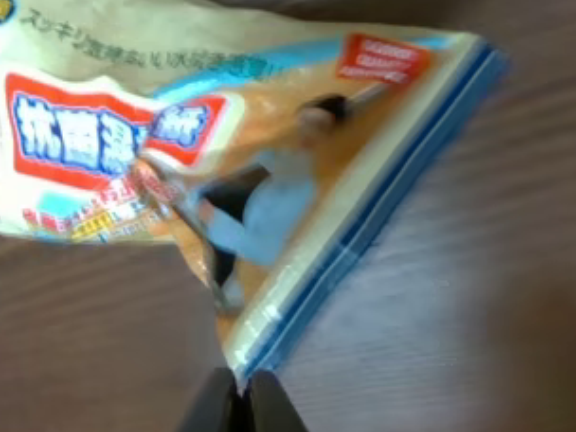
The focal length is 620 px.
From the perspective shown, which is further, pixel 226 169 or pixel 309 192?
pixel 226 169

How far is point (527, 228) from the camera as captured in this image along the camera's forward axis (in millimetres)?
258

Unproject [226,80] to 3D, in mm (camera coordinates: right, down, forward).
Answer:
(-20, -44, 195)

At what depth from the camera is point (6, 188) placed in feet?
0.750

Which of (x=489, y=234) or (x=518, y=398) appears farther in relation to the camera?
(x=518, y=398)

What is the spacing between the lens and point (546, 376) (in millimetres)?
288

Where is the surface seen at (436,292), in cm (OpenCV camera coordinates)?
(6.4, 3.3, 27.4)

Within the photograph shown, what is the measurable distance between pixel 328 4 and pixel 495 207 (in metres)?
0.105

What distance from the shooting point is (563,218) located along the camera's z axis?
254 mm

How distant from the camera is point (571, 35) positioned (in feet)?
0.731

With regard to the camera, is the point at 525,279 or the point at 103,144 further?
the point at 525,279

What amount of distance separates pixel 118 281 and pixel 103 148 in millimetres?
93

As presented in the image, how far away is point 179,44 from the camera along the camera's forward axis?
21.1 cm

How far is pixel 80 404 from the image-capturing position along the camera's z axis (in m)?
0.324

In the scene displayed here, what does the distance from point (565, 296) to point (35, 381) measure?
0.856ft

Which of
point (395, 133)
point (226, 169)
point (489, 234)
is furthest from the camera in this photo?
point (489, 234)

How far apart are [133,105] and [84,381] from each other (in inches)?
6.92

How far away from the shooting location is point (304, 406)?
31.0cm

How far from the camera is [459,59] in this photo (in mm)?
177

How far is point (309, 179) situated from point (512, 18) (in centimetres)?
10.3

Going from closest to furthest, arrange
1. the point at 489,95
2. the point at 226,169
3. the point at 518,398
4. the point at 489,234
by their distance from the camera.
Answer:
the point at 226,169, the point at 489,95, the point at 489,234, the point at 518,398

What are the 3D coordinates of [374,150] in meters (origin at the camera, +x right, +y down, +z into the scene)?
(0.024, -0.019, 0.174)

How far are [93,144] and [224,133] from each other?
0.161ft
